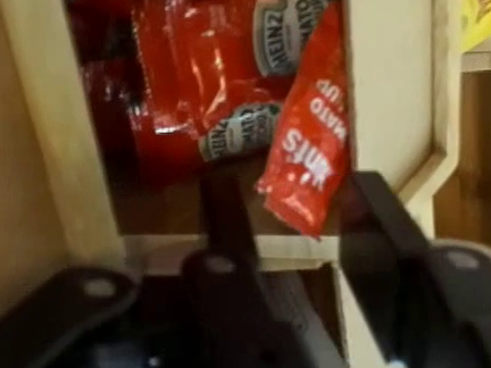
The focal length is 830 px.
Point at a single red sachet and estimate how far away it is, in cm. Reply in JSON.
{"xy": [315, 113], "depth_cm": 18.2}
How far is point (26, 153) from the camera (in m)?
0.10
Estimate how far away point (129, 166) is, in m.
0.23
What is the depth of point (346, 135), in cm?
18.4
